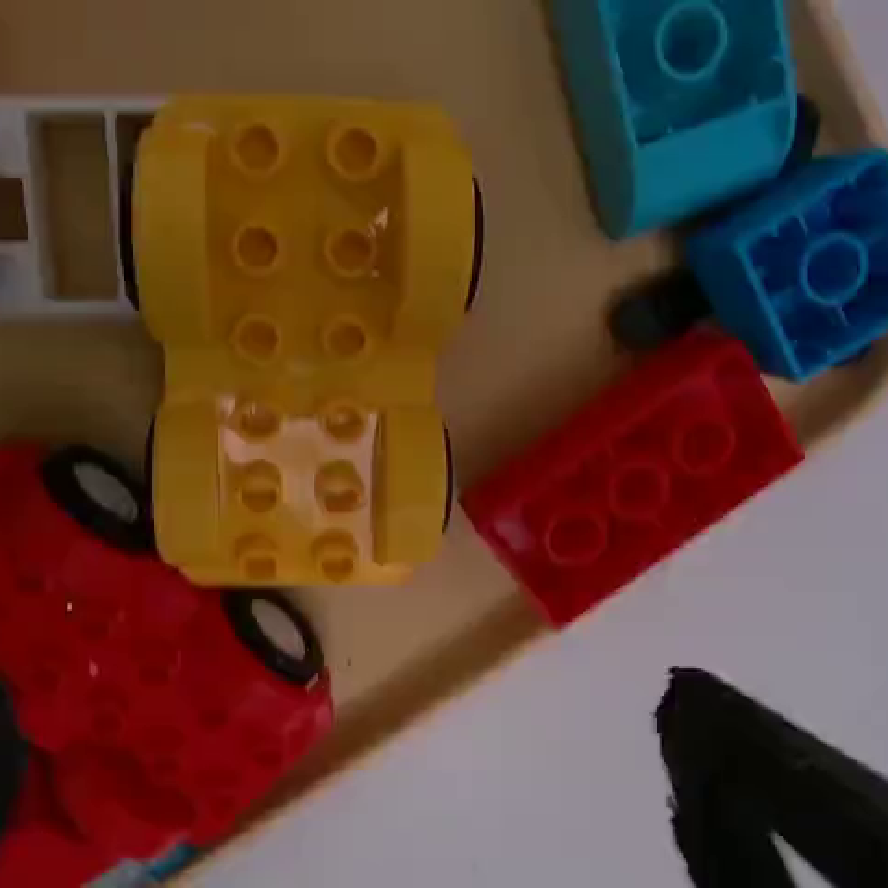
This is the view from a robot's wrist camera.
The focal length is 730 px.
Input: From the tips of the fingers, how far forward along the approach axis is the red wheeled block seen at (x=102, y=648)? Roughly is fine.
Output: around 4 cm
Input: State the lateral offset of the plain red brick seen at (x=641, y=478) with respect to the gripper tips. Roughly is fine.
Output: right: 6 cm
Input: Sideways adjustment for the red wheeled block seen at (x=102, y=648)? Roughly is fine.
Output: left: 5 cm
